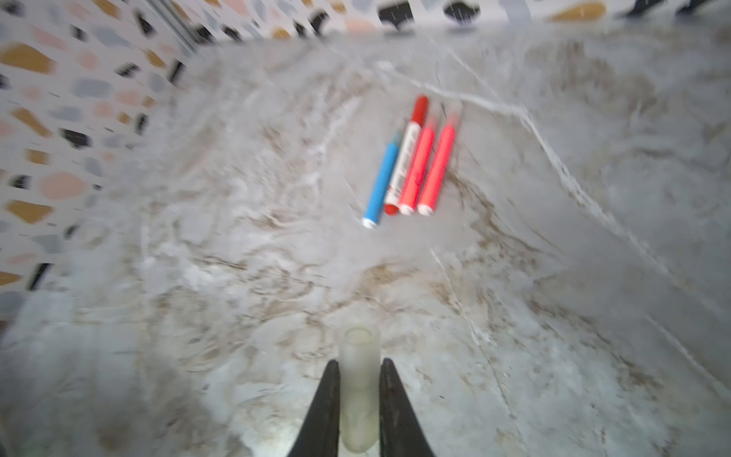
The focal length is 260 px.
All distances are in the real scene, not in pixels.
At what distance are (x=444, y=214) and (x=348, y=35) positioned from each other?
1.140 feet

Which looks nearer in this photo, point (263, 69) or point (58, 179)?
point (263, 69)

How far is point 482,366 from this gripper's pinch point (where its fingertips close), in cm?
16.2

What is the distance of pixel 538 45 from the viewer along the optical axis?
29.9cm

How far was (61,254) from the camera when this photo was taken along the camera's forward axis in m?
0.481

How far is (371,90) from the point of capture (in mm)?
364

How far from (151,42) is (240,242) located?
0.564 m

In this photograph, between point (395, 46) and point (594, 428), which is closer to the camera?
point (594, 428)

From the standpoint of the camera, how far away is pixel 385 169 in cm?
29.3

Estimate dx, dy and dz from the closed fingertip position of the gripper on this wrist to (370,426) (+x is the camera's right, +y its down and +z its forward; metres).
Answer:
(0.005, 0.013, -0.008)

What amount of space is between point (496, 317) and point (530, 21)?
1.159 ft

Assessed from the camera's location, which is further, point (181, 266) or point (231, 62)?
point (231, 62)

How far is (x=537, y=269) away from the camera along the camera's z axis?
22.0 cm

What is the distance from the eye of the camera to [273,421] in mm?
247

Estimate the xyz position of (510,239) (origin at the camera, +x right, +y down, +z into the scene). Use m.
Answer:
(0.138, 0.012, 0.235)

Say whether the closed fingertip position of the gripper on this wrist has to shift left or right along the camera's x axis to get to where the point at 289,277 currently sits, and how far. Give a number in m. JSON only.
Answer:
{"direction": "left", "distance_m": 0.081}

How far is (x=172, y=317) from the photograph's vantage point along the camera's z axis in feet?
1.099

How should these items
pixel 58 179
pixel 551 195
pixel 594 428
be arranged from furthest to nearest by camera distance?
pixel 58 179 > pixel 551 195 > pixel 594 428

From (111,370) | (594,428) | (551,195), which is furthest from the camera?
(111,370)

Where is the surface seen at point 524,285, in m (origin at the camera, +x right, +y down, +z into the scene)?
(0.140, 0.048, 0.218)

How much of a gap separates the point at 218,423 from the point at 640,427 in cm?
35.1

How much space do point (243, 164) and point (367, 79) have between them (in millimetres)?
222

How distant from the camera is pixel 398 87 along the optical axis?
34.8 centimetres

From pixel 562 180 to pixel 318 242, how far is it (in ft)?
0.829

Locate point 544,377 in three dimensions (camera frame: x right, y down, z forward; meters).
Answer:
(0.139, 0.107, 0.194)

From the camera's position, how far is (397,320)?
0.795 ft

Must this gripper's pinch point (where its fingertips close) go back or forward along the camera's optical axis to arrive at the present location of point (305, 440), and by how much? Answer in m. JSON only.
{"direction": "back", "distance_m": 0.034}
